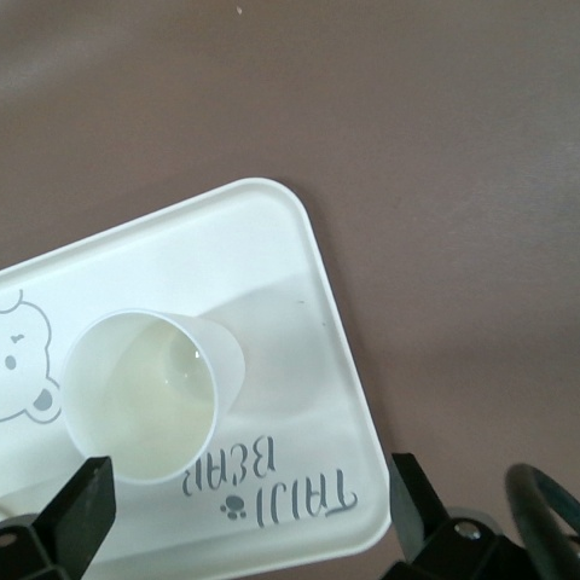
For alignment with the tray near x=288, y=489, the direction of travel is right.
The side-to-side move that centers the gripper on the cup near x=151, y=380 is 7 cm to the left.
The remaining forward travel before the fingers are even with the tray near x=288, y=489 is 11 cm.
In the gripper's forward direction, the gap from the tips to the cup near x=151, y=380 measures 12 cm.
